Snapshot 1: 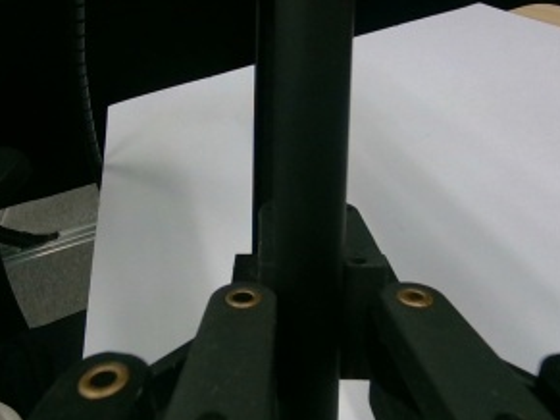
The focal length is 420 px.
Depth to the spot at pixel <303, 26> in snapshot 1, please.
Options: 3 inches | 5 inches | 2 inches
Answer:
3 inches
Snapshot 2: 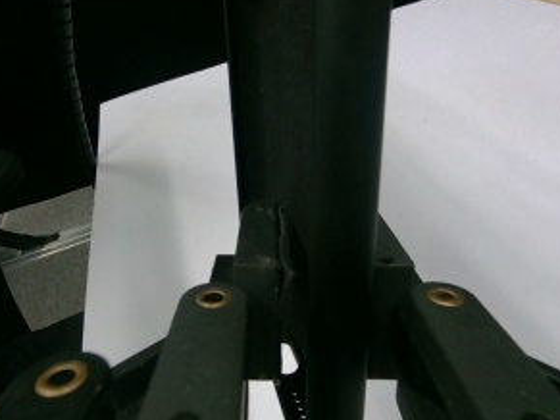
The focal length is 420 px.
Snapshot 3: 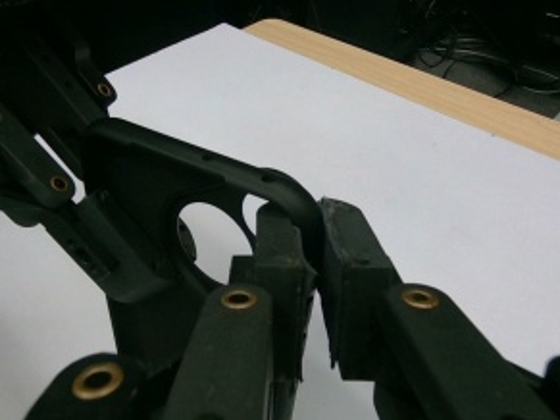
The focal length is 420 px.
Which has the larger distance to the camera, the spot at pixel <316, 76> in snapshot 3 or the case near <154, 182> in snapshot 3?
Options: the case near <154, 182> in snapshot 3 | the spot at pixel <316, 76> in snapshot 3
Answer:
the spot at pixel <316, 76> in snapshot 3
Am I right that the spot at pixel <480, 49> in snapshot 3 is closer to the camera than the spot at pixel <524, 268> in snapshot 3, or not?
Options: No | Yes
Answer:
No
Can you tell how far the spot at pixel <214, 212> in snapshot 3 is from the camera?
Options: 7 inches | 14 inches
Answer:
14 inches
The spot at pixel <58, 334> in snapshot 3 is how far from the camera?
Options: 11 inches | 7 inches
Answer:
11 inches
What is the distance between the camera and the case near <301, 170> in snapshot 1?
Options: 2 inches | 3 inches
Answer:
3 inches
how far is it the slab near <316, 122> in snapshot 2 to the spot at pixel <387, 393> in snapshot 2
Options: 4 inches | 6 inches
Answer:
6 inches
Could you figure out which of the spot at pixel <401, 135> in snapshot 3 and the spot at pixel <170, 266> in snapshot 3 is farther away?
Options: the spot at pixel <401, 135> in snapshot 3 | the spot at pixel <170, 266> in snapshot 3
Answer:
the spot at pixel <401, 135> in snapshot 3
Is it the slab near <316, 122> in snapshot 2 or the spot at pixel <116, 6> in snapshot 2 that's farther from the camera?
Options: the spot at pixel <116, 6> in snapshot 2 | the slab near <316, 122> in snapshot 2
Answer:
the spot at pixel <116, 6> in snapshot 2
